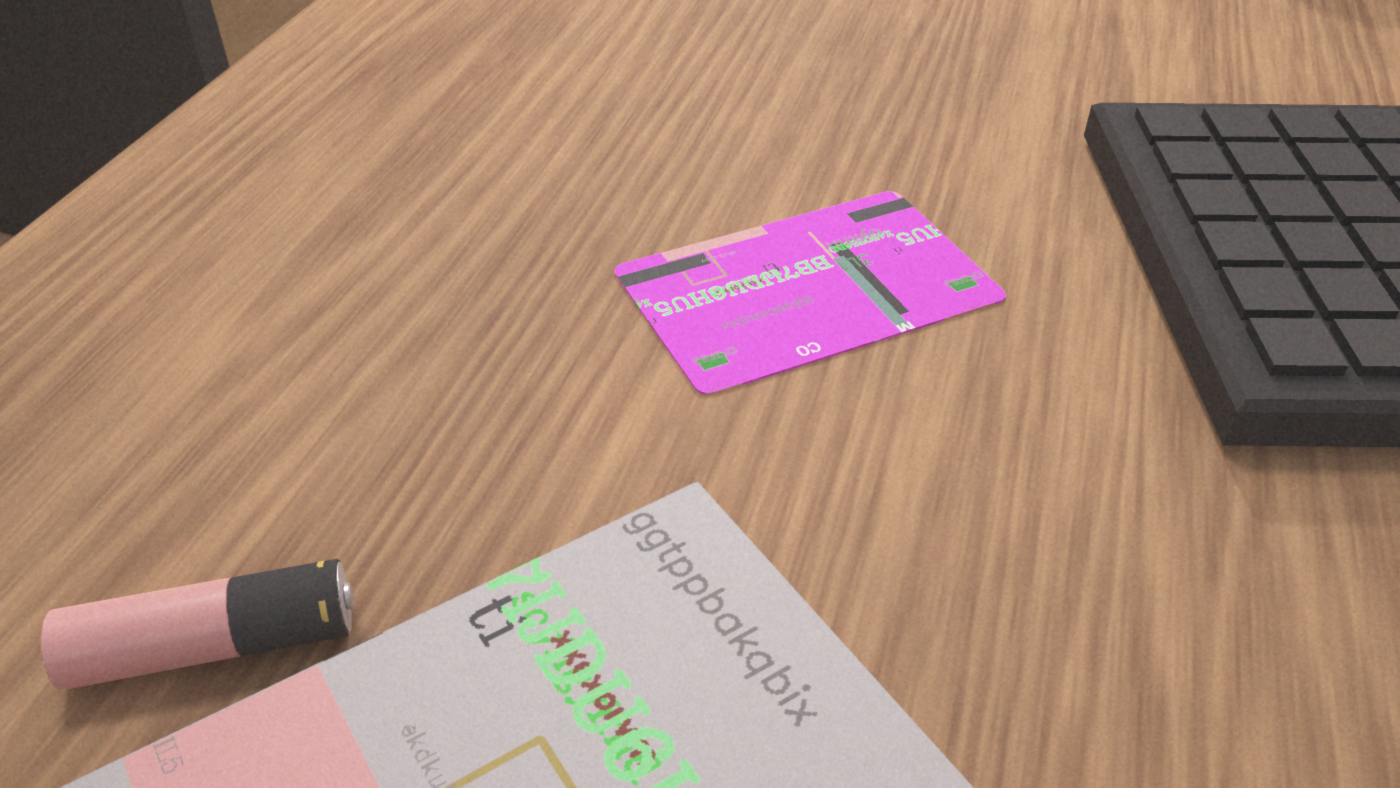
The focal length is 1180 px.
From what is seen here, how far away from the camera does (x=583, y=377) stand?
0.28 meters

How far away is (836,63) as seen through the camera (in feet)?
1.28

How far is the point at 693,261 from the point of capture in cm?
30.7

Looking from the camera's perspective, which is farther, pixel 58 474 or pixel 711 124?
pixel 711 124

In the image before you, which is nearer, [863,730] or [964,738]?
[863,730]

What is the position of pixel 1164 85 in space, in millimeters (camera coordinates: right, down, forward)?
(149, -99, 380)

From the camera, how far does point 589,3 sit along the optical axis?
1.380ft

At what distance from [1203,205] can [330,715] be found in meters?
0.24

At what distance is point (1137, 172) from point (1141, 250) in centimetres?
2.4

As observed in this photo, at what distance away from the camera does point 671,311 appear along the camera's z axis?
0.29 metres

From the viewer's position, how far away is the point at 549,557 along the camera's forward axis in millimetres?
198

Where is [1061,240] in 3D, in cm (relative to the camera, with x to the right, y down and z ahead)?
(9.7, -4.1, 31.6)

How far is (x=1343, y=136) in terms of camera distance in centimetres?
32.4

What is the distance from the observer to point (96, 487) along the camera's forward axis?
248 mm

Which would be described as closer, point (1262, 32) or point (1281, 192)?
point (1281, 192)

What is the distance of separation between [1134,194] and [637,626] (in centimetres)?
19.6

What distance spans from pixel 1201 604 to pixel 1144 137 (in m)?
0.15
